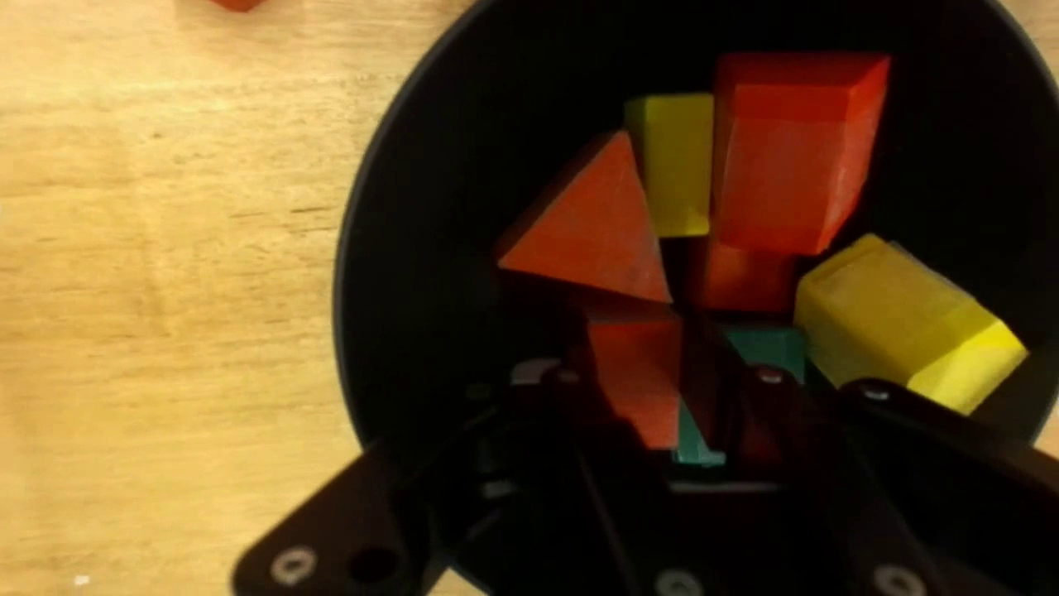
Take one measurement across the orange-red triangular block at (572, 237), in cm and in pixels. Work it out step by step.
Actual span ~ 4.0 cm
Edges: (497, 259), (649, 215)
Span in pixels = sqrt((649 - 497)**2 + (259 - 215)**2) = 158 px
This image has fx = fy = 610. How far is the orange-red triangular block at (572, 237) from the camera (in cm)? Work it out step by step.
Depth = focal length * actual span / span in pixels = 610 * 4.0 / 158 = 15.4 cm
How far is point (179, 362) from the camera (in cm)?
19.8
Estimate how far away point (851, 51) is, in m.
0.147
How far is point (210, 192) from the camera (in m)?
0.186
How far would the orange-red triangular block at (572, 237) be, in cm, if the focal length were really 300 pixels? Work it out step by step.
Depth = focal length * actual span / span in pixels = 300 * 4.0 / 158 = 7.6 cm
